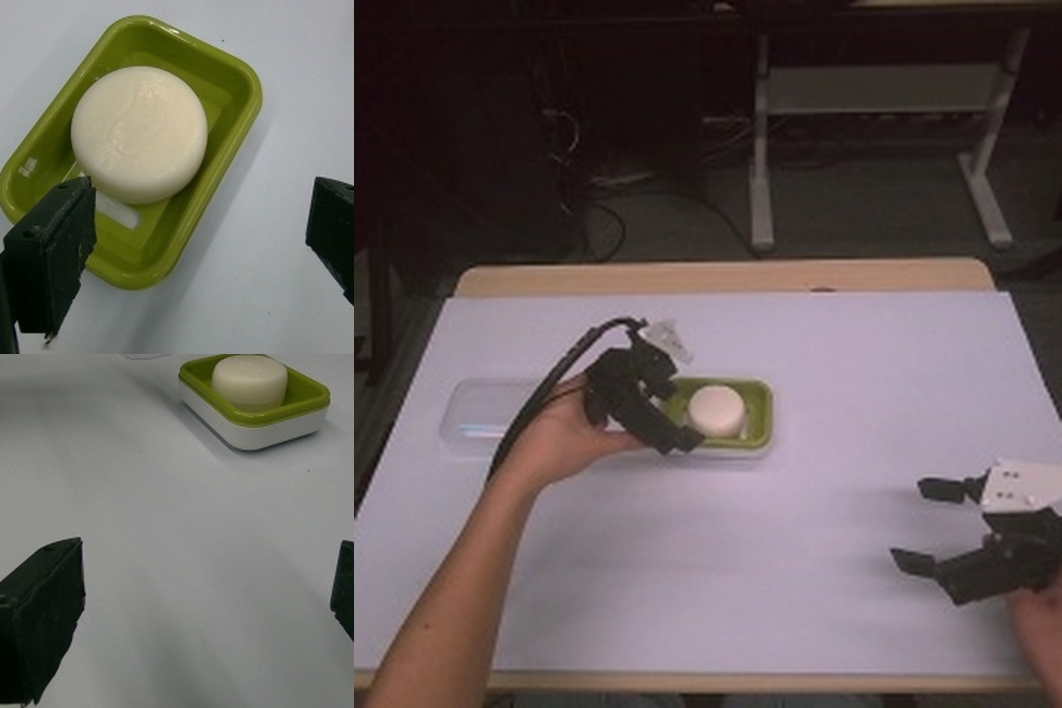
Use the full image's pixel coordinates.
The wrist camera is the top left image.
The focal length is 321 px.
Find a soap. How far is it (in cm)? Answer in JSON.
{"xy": [139, 133], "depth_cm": 14.9}
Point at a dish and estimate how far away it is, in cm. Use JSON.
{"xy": [230, 89], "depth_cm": 18.4}
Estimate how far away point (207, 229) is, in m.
0.183
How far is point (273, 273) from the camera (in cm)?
17.7
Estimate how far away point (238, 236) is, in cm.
18.3
